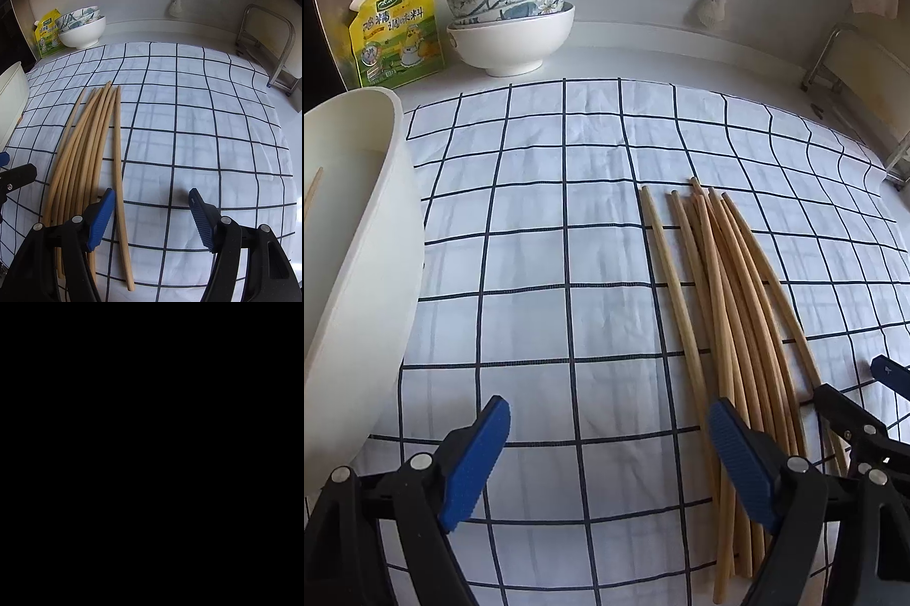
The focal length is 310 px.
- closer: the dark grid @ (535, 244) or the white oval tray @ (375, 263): the white oval tray
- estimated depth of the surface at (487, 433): 3.6 inches
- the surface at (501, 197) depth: 7.1 inches
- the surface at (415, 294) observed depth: 5.3 inches
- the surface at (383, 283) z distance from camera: 3.7 inches
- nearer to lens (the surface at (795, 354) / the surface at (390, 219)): the surface at (390, 219)
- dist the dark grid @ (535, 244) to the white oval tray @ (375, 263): 3.7 inches
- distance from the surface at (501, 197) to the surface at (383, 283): 4.2 inches
